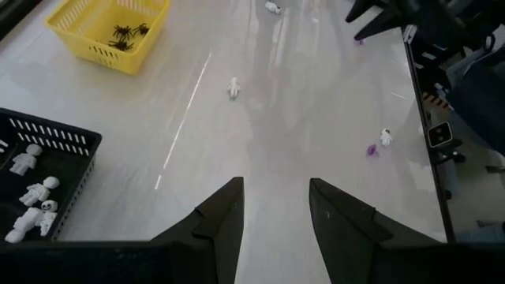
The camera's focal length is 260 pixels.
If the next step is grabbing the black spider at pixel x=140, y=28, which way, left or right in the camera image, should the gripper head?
left
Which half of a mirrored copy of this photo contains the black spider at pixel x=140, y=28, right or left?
right
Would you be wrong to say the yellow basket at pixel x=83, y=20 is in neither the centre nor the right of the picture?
no
